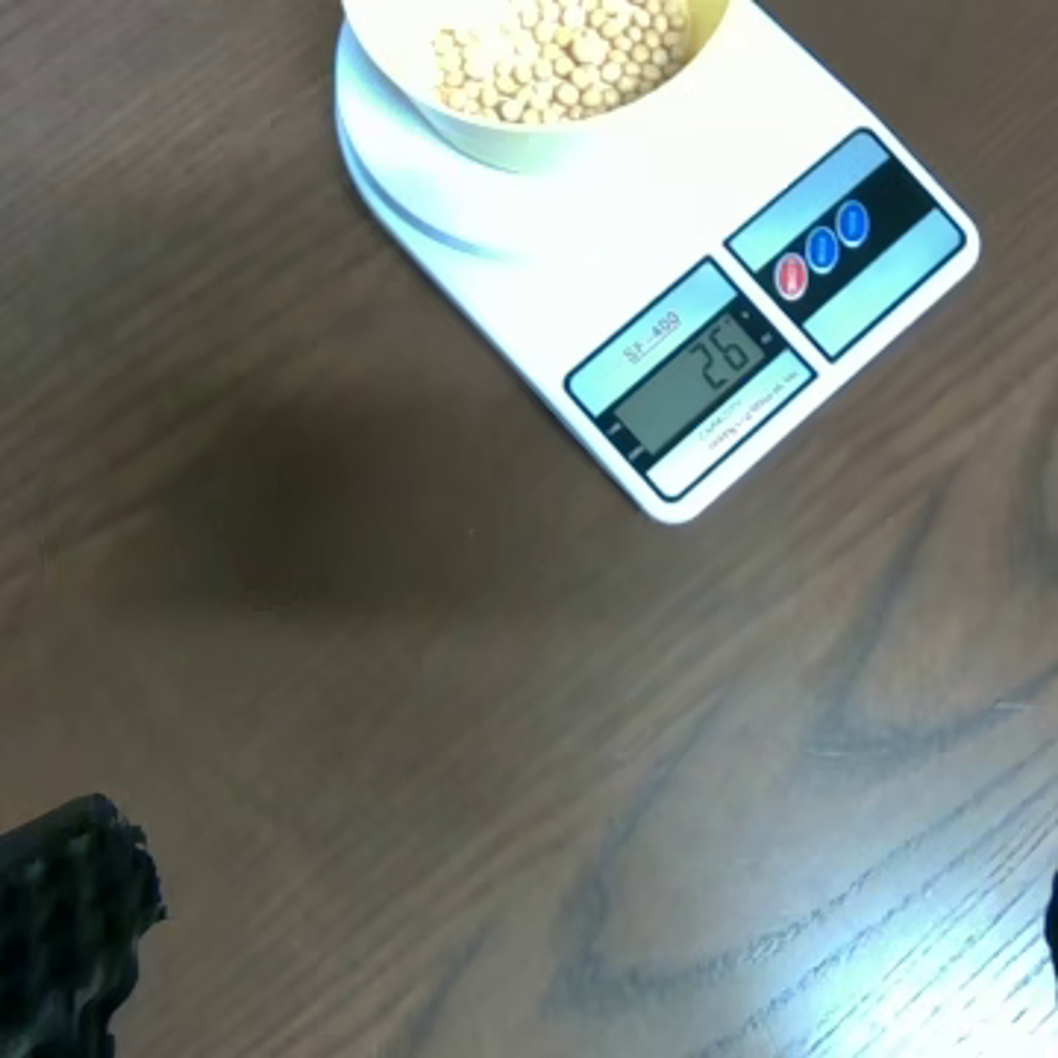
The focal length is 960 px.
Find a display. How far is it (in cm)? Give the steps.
Location: (721, 357)
Edges: (632, 434), (747, 333)
Span in pixels = sqrt((747 - 632)^2 + (434 - 333)^2) = 153 px
Real span: about 5.2 cm
Depth = focal length * real span / span in pixels = 960 * 5.2 / 153 = 32.6 cm
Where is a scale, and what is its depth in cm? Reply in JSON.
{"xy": [695, 274], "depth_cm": 32.1}
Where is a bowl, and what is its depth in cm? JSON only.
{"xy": [512, 142], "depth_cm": 28.0}
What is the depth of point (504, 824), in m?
0.309
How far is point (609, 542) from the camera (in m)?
0.326
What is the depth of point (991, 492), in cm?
32.5
